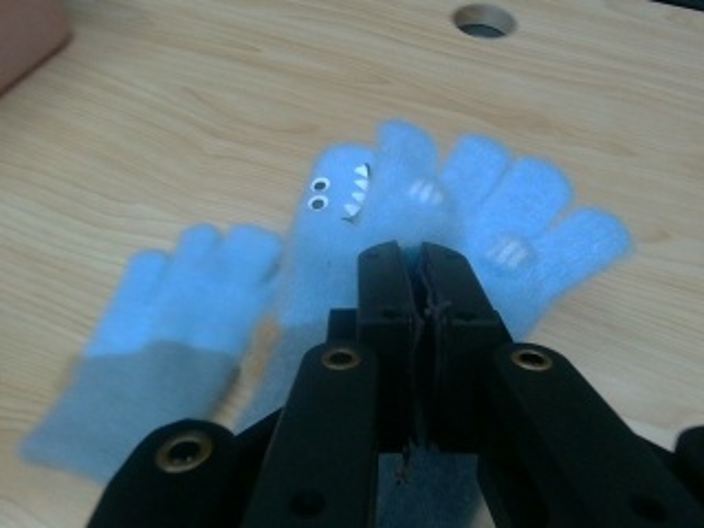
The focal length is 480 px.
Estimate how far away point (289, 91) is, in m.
0.320
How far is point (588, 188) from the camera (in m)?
0.276
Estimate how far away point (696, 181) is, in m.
0.280
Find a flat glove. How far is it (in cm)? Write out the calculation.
Position in the image: (168, 331)
Endpoints: (88, 476), (237, 226)
Apparent size = √((237 - 88)² + (476 - 226)²) = 291 px
Actual size ≈ 12.7 cm
Distance from the camera = focal length × actual size / apparent size = 480 × 12.7 / 291 = 20.9 cm
